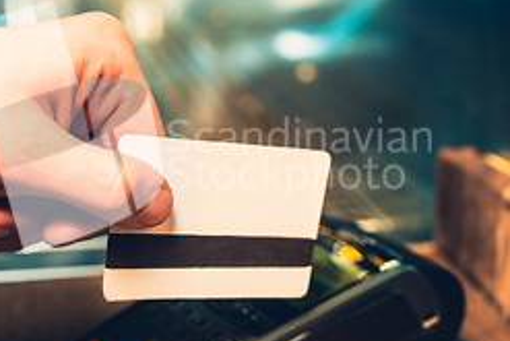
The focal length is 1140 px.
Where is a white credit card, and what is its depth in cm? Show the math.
Pixel: (221, 224)
Endpoints: (106, 263), (325, 187)
Apparent span = sqrt((325 - 106)^2 + (263 - 187)^2) = 232 px
True span ≈ 8.7 cm
Depth = focal length * true span / apparent span = 1140 * 8.7 / 232 = 42.8 cm
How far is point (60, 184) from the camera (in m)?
0.41
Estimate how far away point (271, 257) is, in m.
0.44
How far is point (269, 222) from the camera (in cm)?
43.1
